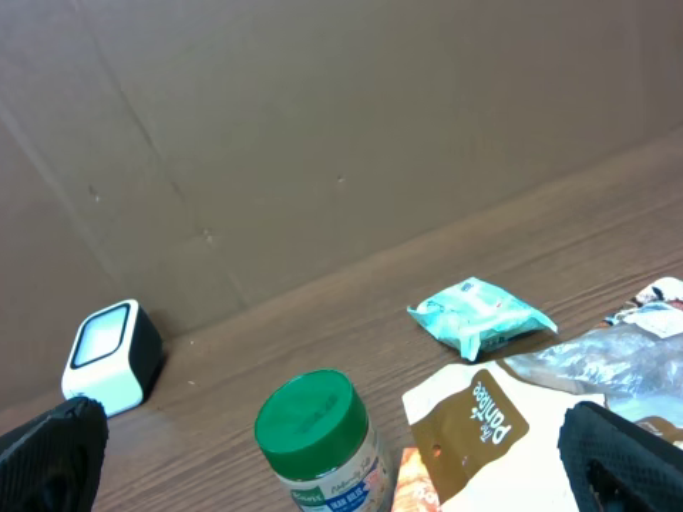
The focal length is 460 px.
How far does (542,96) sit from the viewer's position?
1.901 feet

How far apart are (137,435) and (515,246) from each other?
17.85 inches

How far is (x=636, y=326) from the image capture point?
11.69 inches

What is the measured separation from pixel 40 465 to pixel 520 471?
22.3 cm

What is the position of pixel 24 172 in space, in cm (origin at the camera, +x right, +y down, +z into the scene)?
(-39.7, -10.4, 57.7)

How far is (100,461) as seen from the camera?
9.4 cm

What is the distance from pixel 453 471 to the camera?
260 millimetres

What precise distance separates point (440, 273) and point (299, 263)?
0.21m

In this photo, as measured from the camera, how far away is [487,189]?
0.62 metres

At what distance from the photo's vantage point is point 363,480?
267 millimetres

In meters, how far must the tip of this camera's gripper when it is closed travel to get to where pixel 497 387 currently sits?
0.22

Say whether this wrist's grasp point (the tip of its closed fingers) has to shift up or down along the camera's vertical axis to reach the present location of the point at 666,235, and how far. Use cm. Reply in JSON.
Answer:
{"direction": "up", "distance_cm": 5.3}

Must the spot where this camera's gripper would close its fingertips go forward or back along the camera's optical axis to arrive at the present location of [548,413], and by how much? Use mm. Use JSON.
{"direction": "forward", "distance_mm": 157}

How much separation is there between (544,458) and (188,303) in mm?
540

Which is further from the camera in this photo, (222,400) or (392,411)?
(222,400)

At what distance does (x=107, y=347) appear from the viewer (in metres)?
0.55

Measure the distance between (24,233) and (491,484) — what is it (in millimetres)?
636

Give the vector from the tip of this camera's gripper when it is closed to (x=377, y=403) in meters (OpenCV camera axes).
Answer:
(0.029, 0.086, 0.283)

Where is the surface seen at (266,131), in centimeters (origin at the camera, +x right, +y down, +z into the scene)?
(-9.3, -15.5, 57.6)

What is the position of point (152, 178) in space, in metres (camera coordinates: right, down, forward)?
(-0.240, -0.099, 0.589)

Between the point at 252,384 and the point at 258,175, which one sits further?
the point at 258,175

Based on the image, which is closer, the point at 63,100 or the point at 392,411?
the point at 392,411

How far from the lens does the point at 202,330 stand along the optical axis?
2.136 feet

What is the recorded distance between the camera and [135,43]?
0.53m

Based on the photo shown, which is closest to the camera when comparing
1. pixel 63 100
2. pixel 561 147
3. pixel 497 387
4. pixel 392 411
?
pixel 497 387

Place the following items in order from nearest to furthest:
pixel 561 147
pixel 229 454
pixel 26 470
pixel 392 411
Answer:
pixel 26 470 → pixel 392 411 → pixel 229 454 → pixel 561 147

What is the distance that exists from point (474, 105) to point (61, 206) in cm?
54.5
